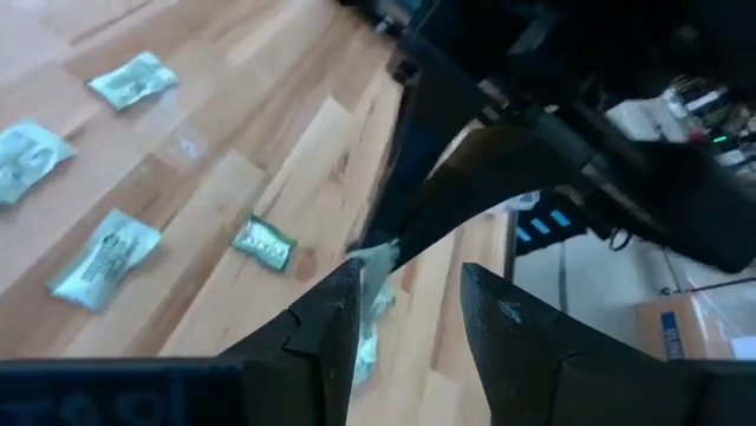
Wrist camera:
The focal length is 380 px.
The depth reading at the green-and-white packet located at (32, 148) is 0.24 meters.
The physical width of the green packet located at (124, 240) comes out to 0.03 meters.
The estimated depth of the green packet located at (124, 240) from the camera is 0.25 meters.
